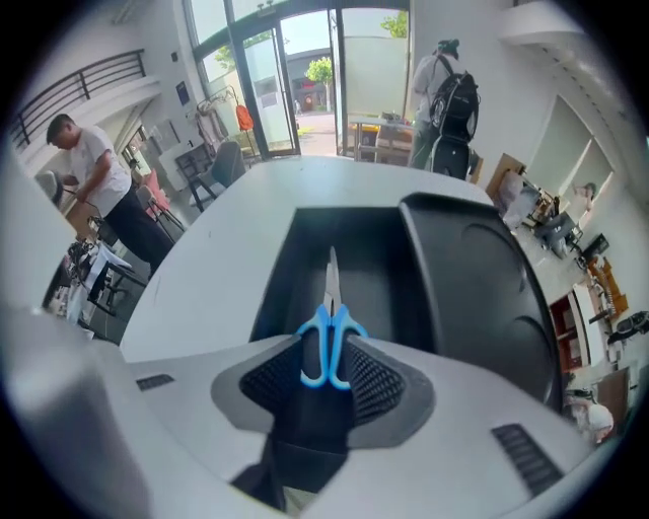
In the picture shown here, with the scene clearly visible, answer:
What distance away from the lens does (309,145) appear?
2487mm

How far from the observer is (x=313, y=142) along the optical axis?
2426 mm

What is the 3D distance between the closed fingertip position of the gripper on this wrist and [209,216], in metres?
0.355

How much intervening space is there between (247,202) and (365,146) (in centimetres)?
181.0

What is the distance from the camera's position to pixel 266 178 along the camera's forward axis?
35.2 centimetres

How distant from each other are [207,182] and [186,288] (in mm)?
1268

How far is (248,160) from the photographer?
8.863 feet

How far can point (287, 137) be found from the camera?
237.4 centimetres

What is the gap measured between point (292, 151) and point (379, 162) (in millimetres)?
1919

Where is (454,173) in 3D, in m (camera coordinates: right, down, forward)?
(0.990, -0.677, 0.883)

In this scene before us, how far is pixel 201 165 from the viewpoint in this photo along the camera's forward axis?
253.5 cm

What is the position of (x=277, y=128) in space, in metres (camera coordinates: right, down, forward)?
(-0.932, -2.477, 2.241)

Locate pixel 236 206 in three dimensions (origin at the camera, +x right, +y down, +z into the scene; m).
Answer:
(-0.195, -0.118, 0.291)

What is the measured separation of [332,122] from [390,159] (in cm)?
144.6

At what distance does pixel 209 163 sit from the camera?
101.05 inches

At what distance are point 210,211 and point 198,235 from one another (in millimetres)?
81

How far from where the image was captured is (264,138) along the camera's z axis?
2404mm

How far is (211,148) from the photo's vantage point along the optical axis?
2304 mm

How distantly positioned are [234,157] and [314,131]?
2453 millimetres
